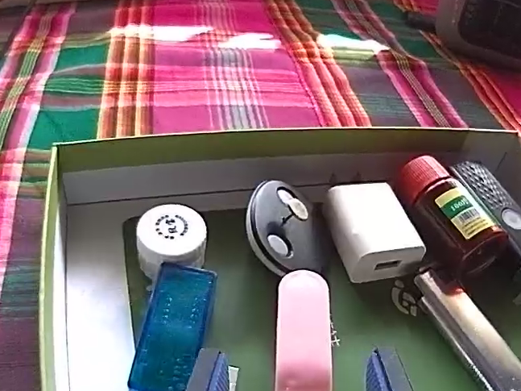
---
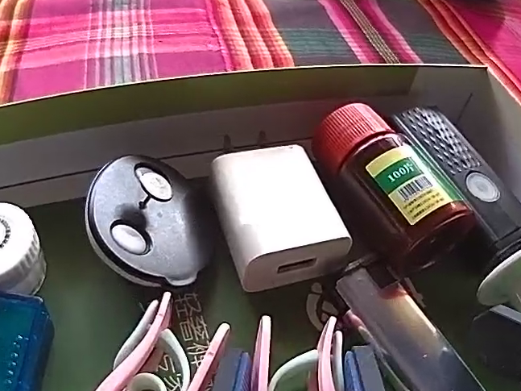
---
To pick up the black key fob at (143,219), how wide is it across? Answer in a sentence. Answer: I'd say 4.0 centimeters.
